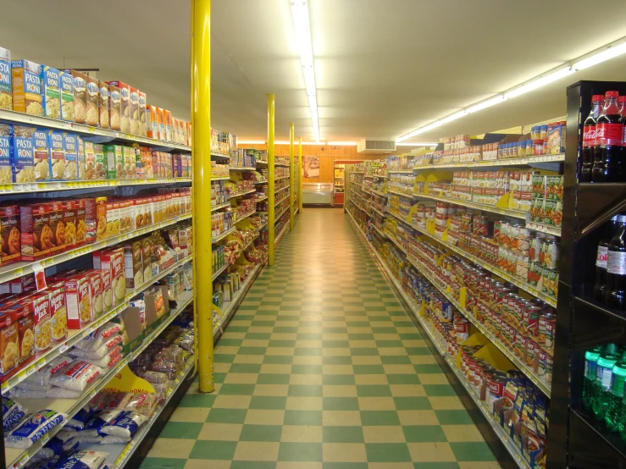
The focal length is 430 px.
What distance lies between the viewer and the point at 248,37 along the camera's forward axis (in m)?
5.84

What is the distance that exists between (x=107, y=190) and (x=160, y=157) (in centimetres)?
51

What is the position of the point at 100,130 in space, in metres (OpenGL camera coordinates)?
(-1.25, 0.61, -2.55)

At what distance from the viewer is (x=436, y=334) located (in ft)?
15.5

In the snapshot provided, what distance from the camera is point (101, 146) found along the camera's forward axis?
8.79 ft

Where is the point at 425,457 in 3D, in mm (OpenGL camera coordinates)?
(767, -1520, -2947)

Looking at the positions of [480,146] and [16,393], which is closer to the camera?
[16,393]

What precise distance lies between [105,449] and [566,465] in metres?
2.50

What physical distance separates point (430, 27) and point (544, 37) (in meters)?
1.63

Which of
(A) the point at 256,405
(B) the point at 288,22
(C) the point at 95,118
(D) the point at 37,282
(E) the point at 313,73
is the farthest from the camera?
(E) the point at 313,73

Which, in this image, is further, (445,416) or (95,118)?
(445,416)

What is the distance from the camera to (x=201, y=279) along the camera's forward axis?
3.71 meters

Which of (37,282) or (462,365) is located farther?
(462,365)

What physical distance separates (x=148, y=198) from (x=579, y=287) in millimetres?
2890

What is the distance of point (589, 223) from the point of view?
75.8 inches

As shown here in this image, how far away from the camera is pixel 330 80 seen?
28.3 ft

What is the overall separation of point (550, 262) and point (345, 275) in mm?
6001

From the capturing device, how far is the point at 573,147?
6.72ft

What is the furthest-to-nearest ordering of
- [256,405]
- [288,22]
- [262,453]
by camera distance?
[288,22], [256,405], [262,453]

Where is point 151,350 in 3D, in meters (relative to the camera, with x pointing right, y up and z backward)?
(-1.44, -1.03, -3.84)

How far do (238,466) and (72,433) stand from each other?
103 centimetres

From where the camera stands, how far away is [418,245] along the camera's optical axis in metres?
5.81

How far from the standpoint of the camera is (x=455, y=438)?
10.4ft
